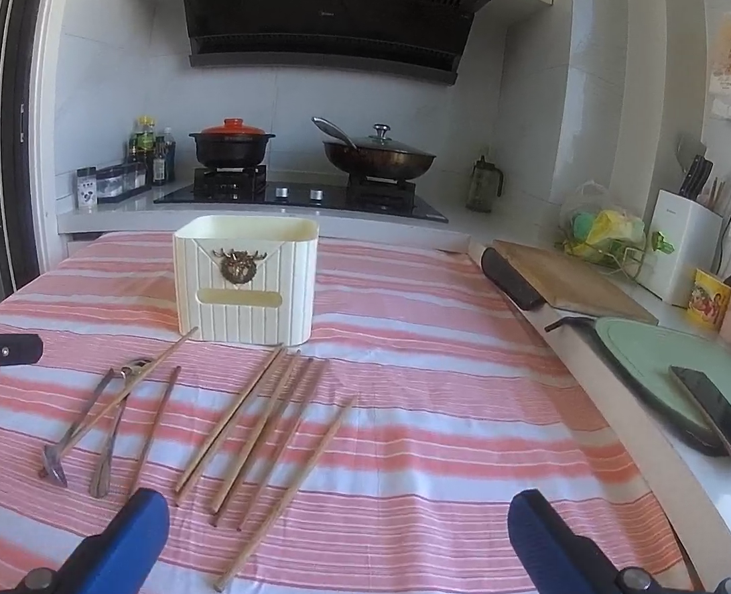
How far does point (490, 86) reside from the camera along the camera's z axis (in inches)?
52.49

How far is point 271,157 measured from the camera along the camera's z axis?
1391mm

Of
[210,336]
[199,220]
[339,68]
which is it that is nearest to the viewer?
[210,336]

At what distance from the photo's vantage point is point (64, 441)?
26.8 centimetres

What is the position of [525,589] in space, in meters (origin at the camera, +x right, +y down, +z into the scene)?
(0.113, 0.189, 0.209)

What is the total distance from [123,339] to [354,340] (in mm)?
285

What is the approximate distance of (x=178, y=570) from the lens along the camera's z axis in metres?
0.192

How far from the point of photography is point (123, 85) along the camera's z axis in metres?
1.059

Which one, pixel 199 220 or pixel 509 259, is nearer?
pixel 199 220

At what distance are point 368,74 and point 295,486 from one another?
1390 mm

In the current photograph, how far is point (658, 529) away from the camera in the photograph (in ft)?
0.819

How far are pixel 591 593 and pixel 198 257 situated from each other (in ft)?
1.442

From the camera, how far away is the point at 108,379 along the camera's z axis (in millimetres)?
362

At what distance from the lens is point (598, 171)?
972 millimetres

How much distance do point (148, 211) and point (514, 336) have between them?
2.695 feet

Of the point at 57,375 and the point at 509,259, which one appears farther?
the point at 509,259

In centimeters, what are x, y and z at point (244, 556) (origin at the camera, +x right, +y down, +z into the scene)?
(-7.4, 15.8, 21.0)

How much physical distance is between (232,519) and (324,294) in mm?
406

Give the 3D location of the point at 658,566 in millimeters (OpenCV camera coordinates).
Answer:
(248, 202, 217)

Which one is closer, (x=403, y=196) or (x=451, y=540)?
(x=451, y=540)

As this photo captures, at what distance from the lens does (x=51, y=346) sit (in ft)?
1.300

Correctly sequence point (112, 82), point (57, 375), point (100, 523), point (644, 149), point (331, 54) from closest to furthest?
point (100, 523), point (57, 375), point (644, 149), point (112, 82), point (331, 54)

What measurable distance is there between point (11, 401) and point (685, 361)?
2.658ft
